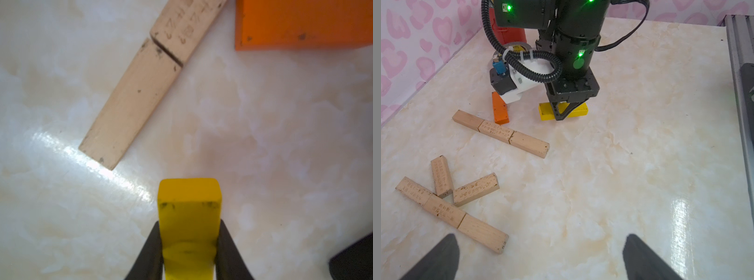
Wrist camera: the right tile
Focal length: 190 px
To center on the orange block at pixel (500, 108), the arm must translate left.
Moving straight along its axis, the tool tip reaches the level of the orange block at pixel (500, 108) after 33.5 cm.
